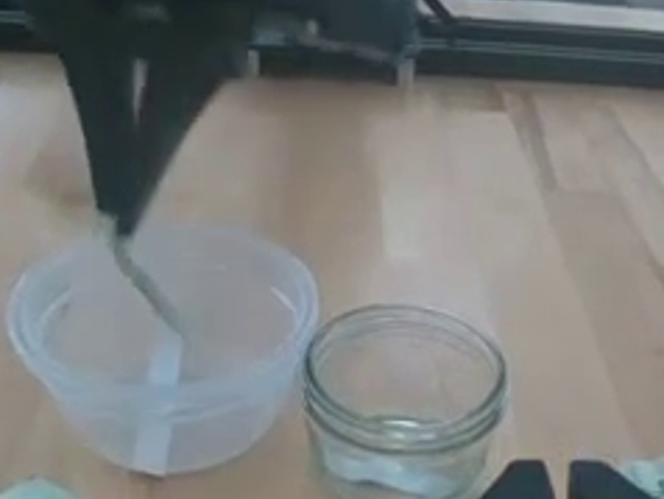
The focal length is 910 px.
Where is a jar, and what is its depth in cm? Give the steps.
Location: (405, 374)
Opposite edges: (308, 412), (503, 412)
Span in the image = 503 − 308 = 195 px
Actual span ≈ 6.6 cm
Depth = focal length × actual span ÷ span in the image = 910 × 6.6 ÷ 195 = 30.8 cm
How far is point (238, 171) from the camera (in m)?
0.511
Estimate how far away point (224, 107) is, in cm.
57.3
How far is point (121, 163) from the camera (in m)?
0.304
